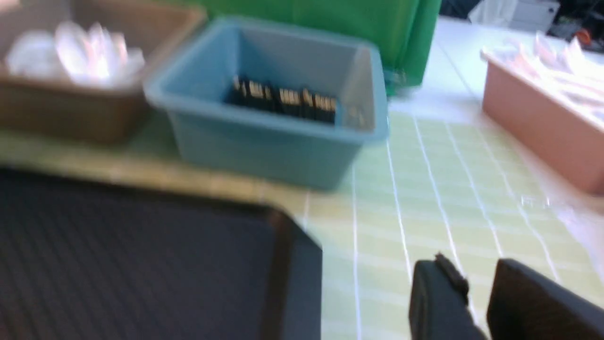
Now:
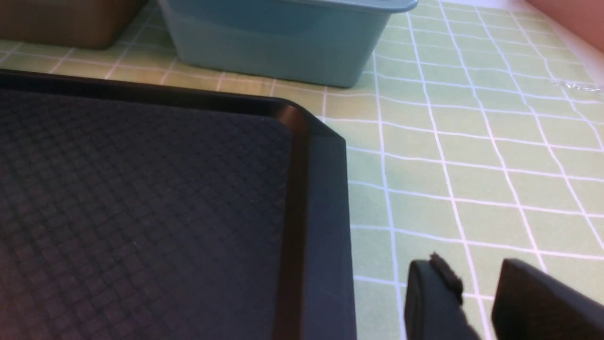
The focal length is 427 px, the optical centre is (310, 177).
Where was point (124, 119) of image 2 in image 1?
[127, 215]
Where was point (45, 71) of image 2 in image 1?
[57, 165]
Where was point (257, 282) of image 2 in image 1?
out of view
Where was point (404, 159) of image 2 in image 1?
[375, 265]
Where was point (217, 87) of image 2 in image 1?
[213, 186]
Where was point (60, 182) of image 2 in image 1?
[64, 275]
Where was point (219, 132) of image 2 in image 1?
[211, 231]
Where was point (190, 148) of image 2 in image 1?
[184, 245]
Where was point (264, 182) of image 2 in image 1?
[247, 282]
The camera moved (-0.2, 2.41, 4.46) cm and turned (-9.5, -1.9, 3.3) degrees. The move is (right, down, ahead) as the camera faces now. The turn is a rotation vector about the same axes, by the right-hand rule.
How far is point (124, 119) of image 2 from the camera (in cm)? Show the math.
In image 1: (127, 215)
Lens distortion: small
Corrected for the turn = (127, 215) rotated by (9.5, 1.9, -3.3) degrees = (144, 154)
Disparity in y = 154 − 119 = 35 px
Pixels from centre = 154 − 177 = -23 px
Depth = (focal length × move down − pixels from centre × move ahead) ÷ disparity = (427 × 2.41 − (-23) × 4.46) ÷ 35 = (1029.07 − (-102.58)) ÷ 35 = 1131.65 ÷ 35 = 32.3 cm
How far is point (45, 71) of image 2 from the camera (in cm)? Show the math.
In image 1: (57, 165)
Lens distortion: small
Corrected for the turn = (57, 165) rotated by (9.5, 1.9, -3.3) degrees = (70, 108)
Disparity in y = 108 − 71 = 37 px
Pixels from centre = 108 − 177 = -69 px
Depth = (focal length × move down − pixels from centre × move ahead) ÷ disparity = (427 × 2.41 − (-69) × 4.46) ÷ 37 = (1029.07 − (-307.74)) ÷ 37 = 1336.81 ÷ 37 = 36.1 cm
